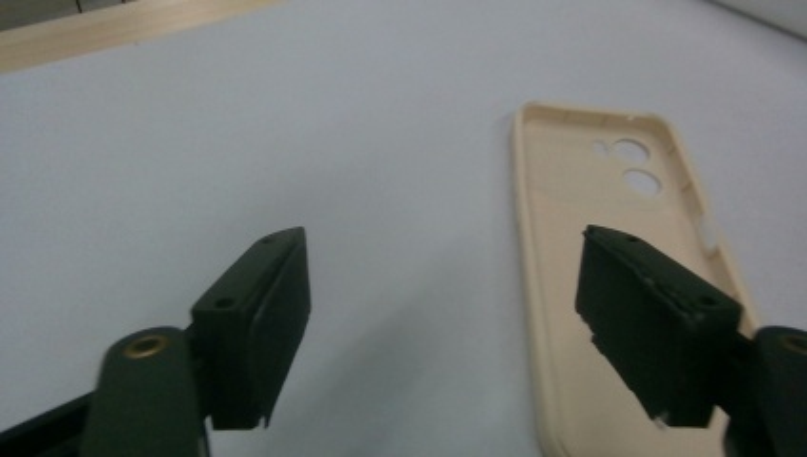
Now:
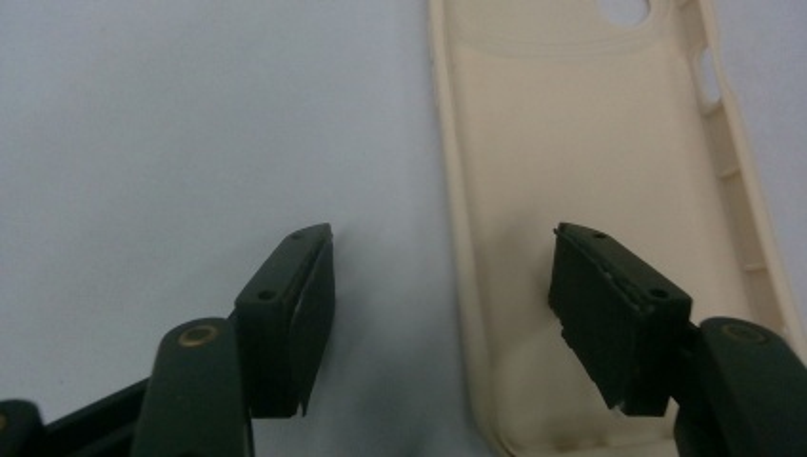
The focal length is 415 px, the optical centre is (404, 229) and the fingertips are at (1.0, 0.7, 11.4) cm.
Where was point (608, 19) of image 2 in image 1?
[632, 190]
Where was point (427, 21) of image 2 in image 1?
[512, 174]
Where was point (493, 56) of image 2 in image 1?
[556, 200]
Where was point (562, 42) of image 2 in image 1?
[602, 199]
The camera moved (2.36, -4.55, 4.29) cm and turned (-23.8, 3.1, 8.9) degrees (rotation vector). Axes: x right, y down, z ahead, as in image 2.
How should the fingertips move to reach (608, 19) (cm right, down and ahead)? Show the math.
Same point in image 1: (632, 190)
Lens distortion: small
With the camera's turn undone = (632, 190) rotated by (23.8, -3.1, -8.9) degrees = (612, -38)
Parallax in y = -38 - 19 = -57 px
Pixels from centre = -38 - 229 = -267 px
Depth = (focal length * move down - pixels from centre * move ahead) / parallax = (415 * (-4.55) - (-267) * 4.29) / (-57) = (-1888.25 - (-1145.43)) / (-57) = -742.82 / (-57) = 13.0 cm
Right of the camera = (x - centre x) * depth / focal length = (608 - 404) * 13.0 / 415 = 6.4 cm
Down from the camera = (y - centre y) * depth / focal length = (19 - 229) * 13.0 / 415 = -6.6 cm
Offset = (right, down, depth) - fingertips = (6.4, -6.6, 13.0) - (1.0, 0.7, 11.4) = (5.4, -7.3, 1.6) cm
Would closing now pinch that exact spot? no
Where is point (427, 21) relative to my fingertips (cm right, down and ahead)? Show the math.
Same point in image 1: (512, 174)
Lens distortion: small
With the camera's turn undone = (512, 174) rotated by (23.8, -3.1, -8.9) degrees = (478, -39)
Parallax in y = -39 - 21 = -60 px
Pixels from centre = -39 - 229 = -268 px
Depth = (focal length * move down - pixels from centre * move ahead) / parallax = (415 * (-4.55) - (-268) * 4.29) / (-60) = (-1888.25 - (-1149.72)) / (-60) = -738.53 / (-60) = 12.3 cm
Right of the camera = (x - centre x) * depth / focal length = (427 - 404) * 12.3 / 415 = 0.7 cm
Down from the camera = (y - centre y) * depth / focal length = (21 - 229) * 12.3 / 415 = -6.2 cm
Offset = (right, down, depth) - fingertips = (0.7, -6.2, 12.3) - (1.0, 0.7, 11.4) = (-0.3, -6.9, 0.9) cm
Would closing now pinch that exact spot? no
